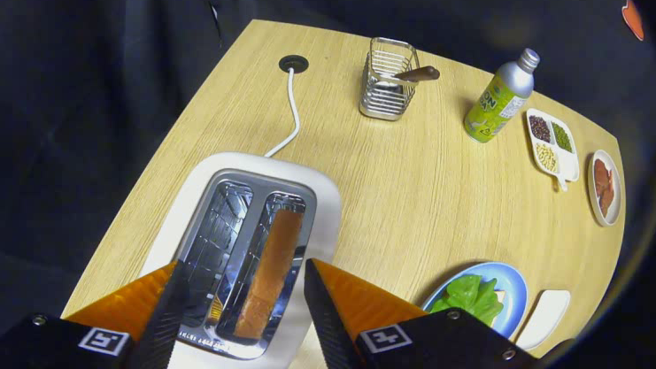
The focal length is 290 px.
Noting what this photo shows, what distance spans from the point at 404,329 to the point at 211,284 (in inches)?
5.71

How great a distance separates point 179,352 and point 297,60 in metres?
0.542

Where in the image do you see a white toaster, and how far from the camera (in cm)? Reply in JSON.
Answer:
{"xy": [319, 197], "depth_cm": 21.2}

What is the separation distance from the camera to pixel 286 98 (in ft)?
1.515

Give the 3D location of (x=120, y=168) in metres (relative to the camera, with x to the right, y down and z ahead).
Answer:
(-0.599, -0.038, 0.694)

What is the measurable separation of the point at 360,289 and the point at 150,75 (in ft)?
2.786

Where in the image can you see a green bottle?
[497,102]

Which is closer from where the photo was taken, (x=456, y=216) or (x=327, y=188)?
(x=327, y=188)

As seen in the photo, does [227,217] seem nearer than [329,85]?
Yes

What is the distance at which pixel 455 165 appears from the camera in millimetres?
436

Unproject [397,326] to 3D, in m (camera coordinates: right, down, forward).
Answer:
(0.026, 0.053, 0.083)

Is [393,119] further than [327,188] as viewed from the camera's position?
Yes

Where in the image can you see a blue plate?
(513, 295)

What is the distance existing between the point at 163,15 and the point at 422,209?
823mm

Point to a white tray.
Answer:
(544, 317)

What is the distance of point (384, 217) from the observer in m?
0.389

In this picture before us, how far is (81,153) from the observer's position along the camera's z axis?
53.1 centimetres

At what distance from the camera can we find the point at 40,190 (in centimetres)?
42.9

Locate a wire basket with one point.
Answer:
[388, 80]

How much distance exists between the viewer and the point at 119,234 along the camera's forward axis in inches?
13.06

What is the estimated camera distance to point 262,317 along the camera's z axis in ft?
0.564

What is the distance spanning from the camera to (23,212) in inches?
15.24
